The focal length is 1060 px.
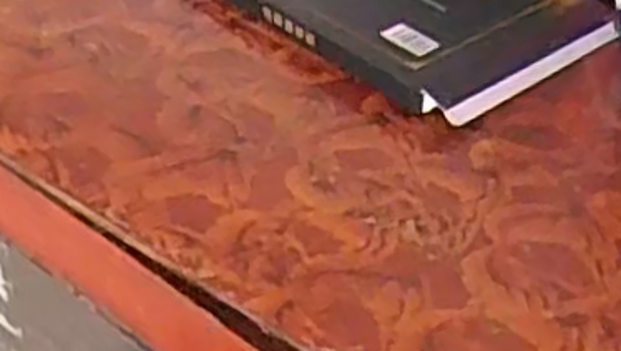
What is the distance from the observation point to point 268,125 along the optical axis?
1.786 feet

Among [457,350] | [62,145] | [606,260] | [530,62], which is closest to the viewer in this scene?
[457,350]

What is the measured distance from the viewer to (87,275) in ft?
1.737

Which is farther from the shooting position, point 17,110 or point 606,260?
point 17,110

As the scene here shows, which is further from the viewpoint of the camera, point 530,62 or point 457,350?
point 530,62

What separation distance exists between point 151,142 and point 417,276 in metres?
0.153

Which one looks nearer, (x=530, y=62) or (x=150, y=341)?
(x=150, y=341)

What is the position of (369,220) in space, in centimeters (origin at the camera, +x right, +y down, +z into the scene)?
(2.7, 2.1, 49.0)

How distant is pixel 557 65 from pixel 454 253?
176mm

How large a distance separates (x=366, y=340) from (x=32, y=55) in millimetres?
263

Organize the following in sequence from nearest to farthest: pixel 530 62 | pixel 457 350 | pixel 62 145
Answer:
pixel 457 350 < pixel 62 145 < pixel 530 62

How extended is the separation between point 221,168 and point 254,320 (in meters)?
0.096

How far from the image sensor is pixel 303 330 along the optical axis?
43.7cm

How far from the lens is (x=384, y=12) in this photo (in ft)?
1.994

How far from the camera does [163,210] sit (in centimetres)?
49.1

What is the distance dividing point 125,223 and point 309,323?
103mm

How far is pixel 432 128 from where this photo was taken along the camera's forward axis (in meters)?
0.552

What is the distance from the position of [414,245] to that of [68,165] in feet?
0.554

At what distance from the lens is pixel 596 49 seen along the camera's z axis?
0.611m

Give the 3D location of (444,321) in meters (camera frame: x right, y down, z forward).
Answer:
(0.056, 0.061, 0.443)

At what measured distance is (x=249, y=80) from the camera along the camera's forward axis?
22.73 inches

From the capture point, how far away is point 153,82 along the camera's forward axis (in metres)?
0.567

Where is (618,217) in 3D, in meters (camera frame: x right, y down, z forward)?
(0.147, 0.020, 0.499)
